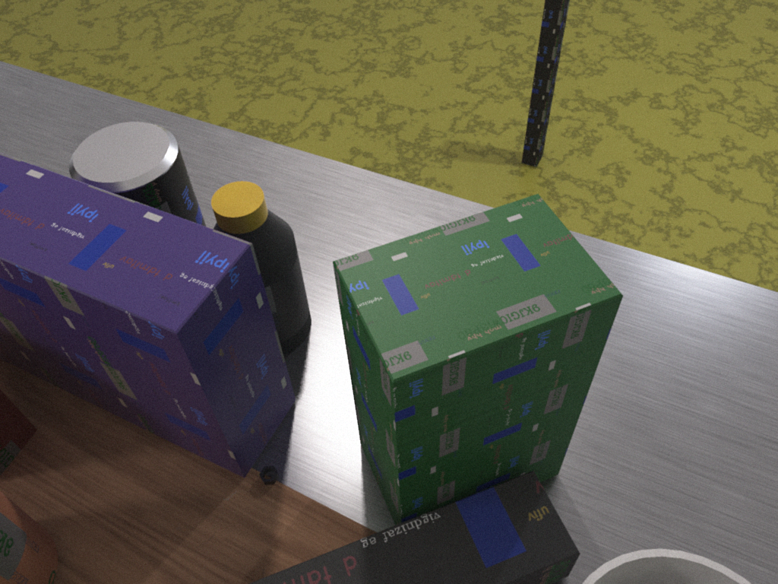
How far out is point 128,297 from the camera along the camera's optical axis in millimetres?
306

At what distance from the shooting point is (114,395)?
405 millimetres

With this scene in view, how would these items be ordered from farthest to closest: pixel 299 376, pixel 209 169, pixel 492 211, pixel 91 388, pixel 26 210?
pixel 209 169 → pixel 299 376 → pixel 91 388 → pixel 26 210 → pixel 492 211

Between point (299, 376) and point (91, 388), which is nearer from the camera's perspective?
point (91, 388)

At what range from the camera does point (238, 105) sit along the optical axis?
2.181 meters

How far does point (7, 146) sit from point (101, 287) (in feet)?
1.316

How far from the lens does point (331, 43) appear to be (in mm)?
2393

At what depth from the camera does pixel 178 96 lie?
2.223m

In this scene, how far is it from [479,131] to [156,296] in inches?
72.80

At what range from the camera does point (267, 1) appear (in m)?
2.598

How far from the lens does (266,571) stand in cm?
37.1

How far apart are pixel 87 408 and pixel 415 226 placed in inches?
10.59

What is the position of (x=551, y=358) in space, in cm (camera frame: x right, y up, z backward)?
(6.8, -2.8, -28.7)

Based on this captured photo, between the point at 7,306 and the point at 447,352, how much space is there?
0.259m

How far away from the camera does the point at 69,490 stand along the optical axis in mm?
405

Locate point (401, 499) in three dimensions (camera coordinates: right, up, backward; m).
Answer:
(0.006, -0.102, -0.334)

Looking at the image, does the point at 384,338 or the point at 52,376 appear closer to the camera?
the point at 384,338
